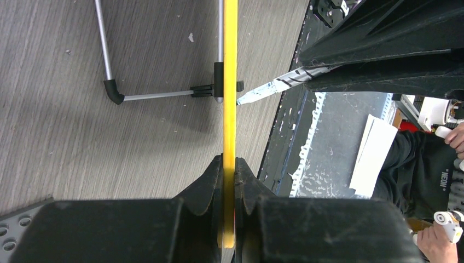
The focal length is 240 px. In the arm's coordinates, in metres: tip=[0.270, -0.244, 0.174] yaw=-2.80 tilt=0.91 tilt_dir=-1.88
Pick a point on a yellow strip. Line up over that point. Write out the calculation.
Yellow strip: at (229, 126)
Spot straight below the gripper: (145, 127)
Error right in the image ≈ -0.019 m (as if seen from straight overhead; perspective puts the point's pixel right of the landing spot)
Error up in the image ≈ 0.028 m
Image right, in the arm's axes = (cos(yaw), sin(yaw)) = (cos(-2.80), sin(-2.80)) = (-0.942, -0.335)
Image up, in the arm's axes = (-sin(yaw), cos(yaw)) = (0.335, -0.942)
Move = error right × image right + error up × image up = -0.019 × (-0.942, -0.335) + 0.028 × (0.335, -0.942) = (0.027, -0.020) m
Goal = tip + move = (0.270, -0.244) + (0.027, -0.020) = (0.297, -0.264) m
Distance to move = √(0.027² + (-0.020)²) = 0.034 m
Lined up already (within 0.02 m)? 0.034 ≥ 0.02, so no
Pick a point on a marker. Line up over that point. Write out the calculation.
Marker: at (299, 76)
Spot straight below the gripper: (145, 127)
Error right in the image ≈ 0.046 m
Error up in the image ≈ 0.053 m
Image right, in the arm's axes = (cos(yaw), sin(yaw)) = (cos(-2.80), sin(-2.80)) = (-0.942, -0.335)
Image up, in the arm's axes = (-sin(yaw), cos(yaw)) = (0.335, -0.942)
Move = error right × image right + error up × image up = 0.046 × (-0.942, -0.335) + 0.053 × (0.335, -0.942) = (-0.026, -0.065) m
Goal = tip + move = (0.270, -0.244) + (-0.026, -0.065) = (0.244, -0.309) m
Distance to move = √((-0.026)² + (-0.065)²) = 0.070 m
Lined up already (within 0.02 m)? 0.070 ≥ 0.02, so no
